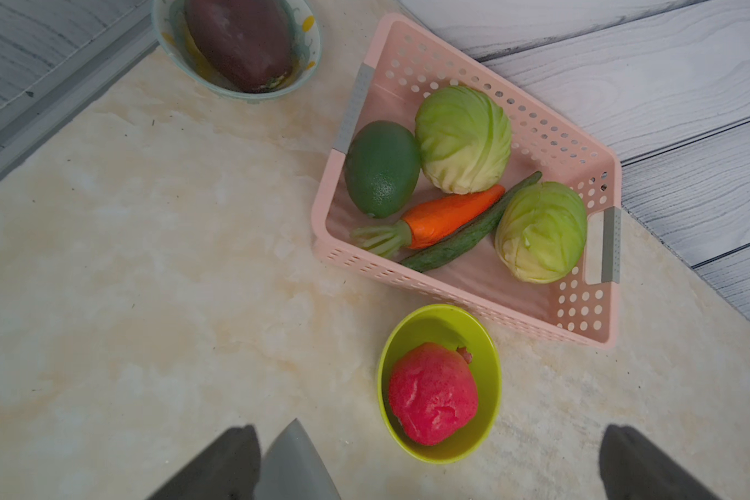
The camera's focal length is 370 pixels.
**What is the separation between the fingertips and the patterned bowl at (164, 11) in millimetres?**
322 millimetres

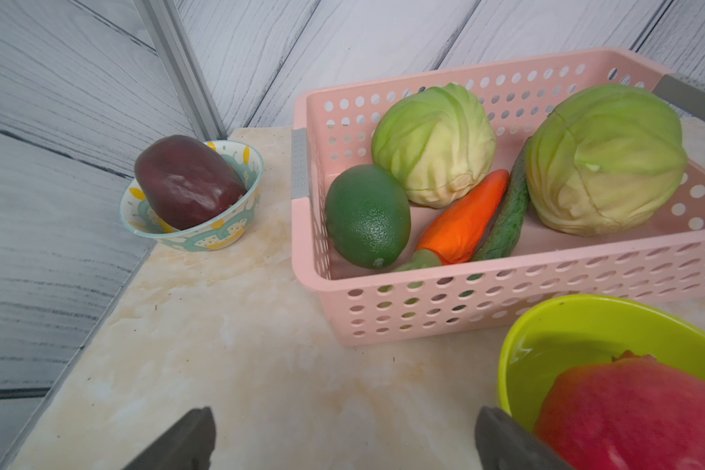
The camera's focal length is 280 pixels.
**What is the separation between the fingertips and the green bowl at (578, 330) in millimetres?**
137 millimetres

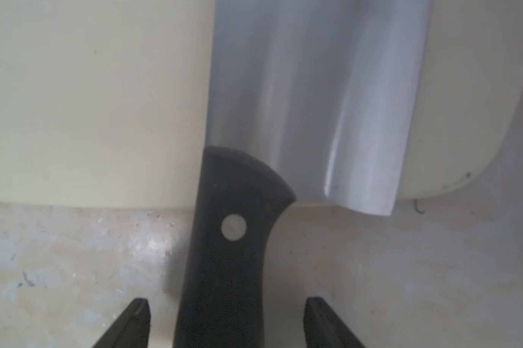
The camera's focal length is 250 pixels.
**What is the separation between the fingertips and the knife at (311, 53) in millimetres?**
86 millimetres

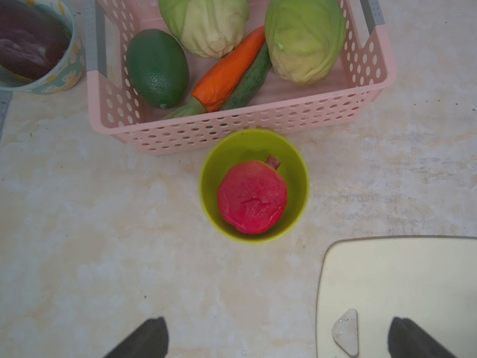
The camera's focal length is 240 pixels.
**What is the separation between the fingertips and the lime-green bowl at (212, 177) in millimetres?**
176 millimetres

